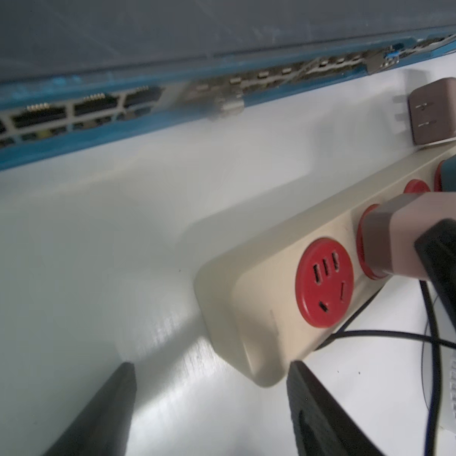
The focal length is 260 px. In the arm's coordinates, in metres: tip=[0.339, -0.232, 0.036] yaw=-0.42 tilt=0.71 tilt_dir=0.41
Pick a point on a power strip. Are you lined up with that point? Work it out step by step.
Power strip: pixel (244, 300)
Where the gripper would land if it went straight down: (188, 351)
Gap right in the image ≈ 0.009 m
Gap up in the image ≈ 0.025 m
Image right, in the arm's axes = (cos(yaw), sin(yaw)) = (cos(-0.42), sin(-0.42)) = (0.913, -0.408)
Image up, in the arm's axes = (-sin(yaw), cos(yaw)) = (0.408, 0.913)
Move = gap right * image right + gap up * image up = 0.009 * (0.913, -0.408) + 0.025 * (0.408, 0.913) = (0.018, 0.019) m
Goal = tip + move = (0.339, -0.232) + (0.018, 0.019) = (0.357, -0.213) m
Distance to move = sqrt(0.018^2 + 0.019^2) = 0.026 m
Lined up (within 0.02 m)? 0.026 >= 0.02, so no
